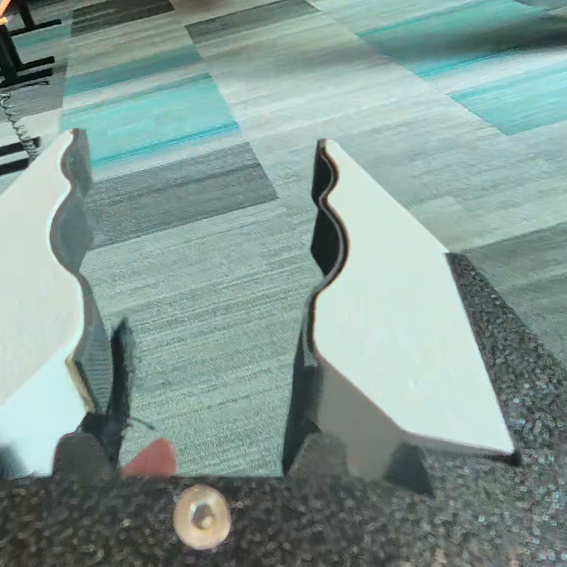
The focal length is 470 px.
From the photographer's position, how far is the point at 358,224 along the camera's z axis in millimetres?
101

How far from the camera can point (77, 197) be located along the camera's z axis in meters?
0.097

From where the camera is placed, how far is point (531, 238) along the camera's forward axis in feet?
5.227

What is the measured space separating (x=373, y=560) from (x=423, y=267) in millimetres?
52

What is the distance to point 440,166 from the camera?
185.1 centimetres

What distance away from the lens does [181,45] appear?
2965mm

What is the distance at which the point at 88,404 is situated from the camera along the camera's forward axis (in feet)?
0.246

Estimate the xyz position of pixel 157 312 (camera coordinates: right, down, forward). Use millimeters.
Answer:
(-403, 78, 1484)

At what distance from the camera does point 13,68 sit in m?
2.759

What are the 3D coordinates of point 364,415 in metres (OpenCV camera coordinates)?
(0.010, 0.017, 0.073)

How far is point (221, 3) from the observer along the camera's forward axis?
349.0cm

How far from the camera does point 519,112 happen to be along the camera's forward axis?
2041 mm

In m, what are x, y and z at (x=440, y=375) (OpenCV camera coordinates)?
(0.021, 0.012, 0.078)
